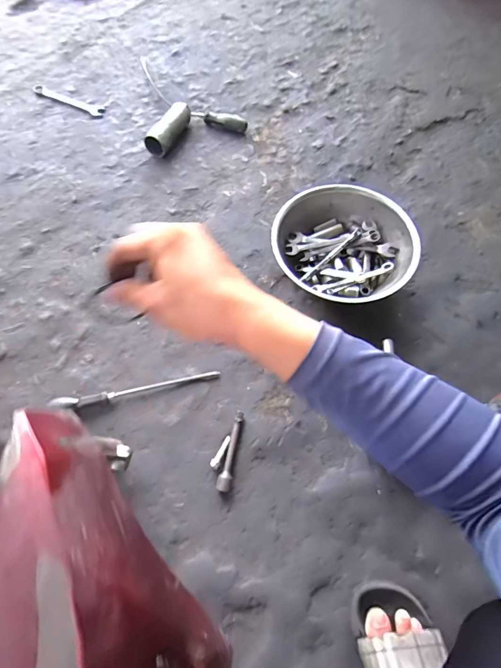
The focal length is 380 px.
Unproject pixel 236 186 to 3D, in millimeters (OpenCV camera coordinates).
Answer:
(-31, -327, 847)

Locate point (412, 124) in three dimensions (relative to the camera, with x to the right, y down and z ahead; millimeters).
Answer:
(391, -507, 942)

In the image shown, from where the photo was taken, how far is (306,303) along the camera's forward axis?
760mm

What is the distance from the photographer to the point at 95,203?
2.717ft

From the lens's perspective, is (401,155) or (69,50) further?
(69,50)

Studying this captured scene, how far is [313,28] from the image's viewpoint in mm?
1079

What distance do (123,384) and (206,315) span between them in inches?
18.49

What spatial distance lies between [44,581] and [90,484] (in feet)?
0.238

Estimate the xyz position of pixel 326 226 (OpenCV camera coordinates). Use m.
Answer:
(0.152, -0.218, 0.780)

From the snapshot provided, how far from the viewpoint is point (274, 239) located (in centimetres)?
70.7

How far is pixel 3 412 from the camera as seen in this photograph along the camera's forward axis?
2.136 ft

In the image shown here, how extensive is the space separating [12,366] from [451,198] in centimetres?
96.7

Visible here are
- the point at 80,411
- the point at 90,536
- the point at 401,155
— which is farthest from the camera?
the point at 401,155

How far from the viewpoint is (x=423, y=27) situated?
1.098m

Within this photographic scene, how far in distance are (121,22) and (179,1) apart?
17.7 cm

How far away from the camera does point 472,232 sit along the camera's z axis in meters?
0.822

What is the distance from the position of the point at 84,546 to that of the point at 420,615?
51.9cm

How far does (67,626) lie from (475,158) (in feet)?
3.564

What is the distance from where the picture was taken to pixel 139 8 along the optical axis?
42.68 inches

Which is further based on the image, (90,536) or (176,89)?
(176,89)

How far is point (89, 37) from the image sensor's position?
1.039 meters

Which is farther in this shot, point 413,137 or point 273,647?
point 413,137

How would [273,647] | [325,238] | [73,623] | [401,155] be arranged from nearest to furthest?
[73,623] < [273,647] < [325,238] < [401,155]
